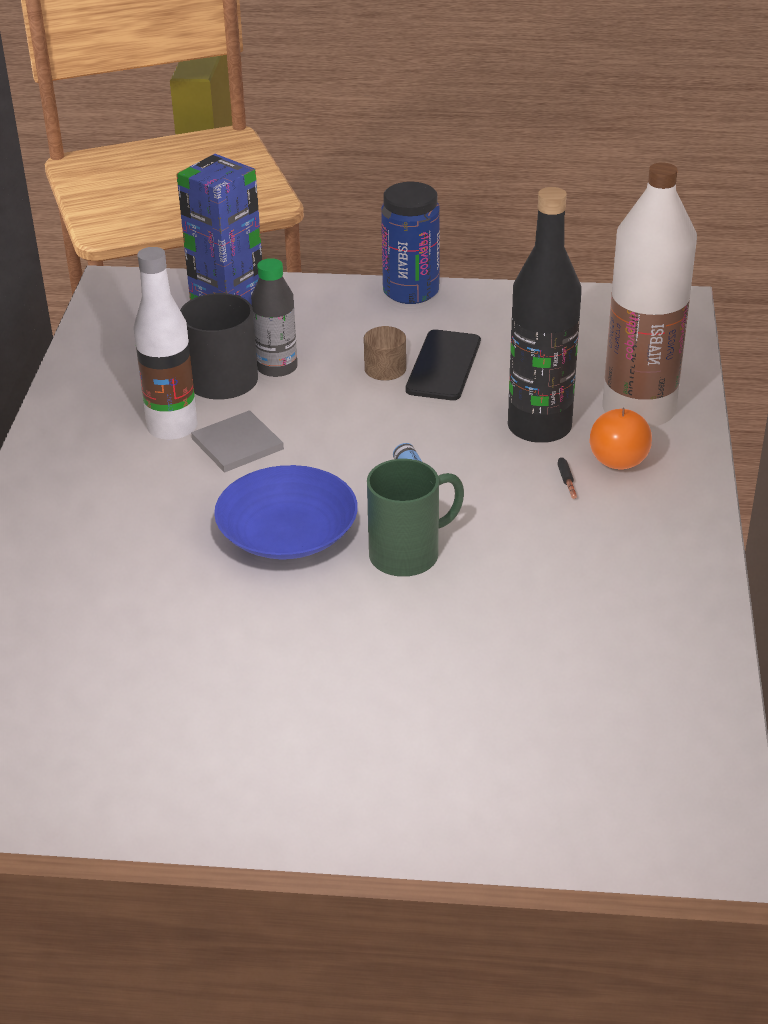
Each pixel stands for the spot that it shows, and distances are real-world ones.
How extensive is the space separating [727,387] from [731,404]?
0.06m

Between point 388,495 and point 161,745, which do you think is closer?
point 161,745

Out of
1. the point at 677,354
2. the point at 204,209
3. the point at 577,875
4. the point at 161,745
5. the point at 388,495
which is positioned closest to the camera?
the point at 577,875

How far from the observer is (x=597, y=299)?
6.904 ft

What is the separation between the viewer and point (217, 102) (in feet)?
11.09

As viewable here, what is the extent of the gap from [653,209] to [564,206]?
0.336 feet

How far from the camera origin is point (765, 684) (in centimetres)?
216.6

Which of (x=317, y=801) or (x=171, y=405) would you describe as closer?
(x=317, y=801)

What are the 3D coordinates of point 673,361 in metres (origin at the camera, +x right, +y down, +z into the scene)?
(0.332, -0.173, 1.833)

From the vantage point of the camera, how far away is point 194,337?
1891 mm

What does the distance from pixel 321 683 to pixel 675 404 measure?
600mm

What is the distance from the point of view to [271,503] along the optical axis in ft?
5.80

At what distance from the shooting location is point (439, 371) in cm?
196.4

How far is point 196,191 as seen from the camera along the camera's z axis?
6.417 ft

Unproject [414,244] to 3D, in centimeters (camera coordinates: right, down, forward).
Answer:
(3.9, -34.2, 204.1)

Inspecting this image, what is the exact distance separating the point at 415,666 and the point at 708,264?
2415 mm

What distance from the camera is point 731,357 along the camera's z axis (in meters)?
3.45

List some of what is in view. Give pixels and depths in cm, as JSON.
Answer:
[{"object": "mug", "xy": [221, 350], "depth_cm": 189.5}, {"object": "tile", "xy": [237, 441], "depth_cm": 185.4}]
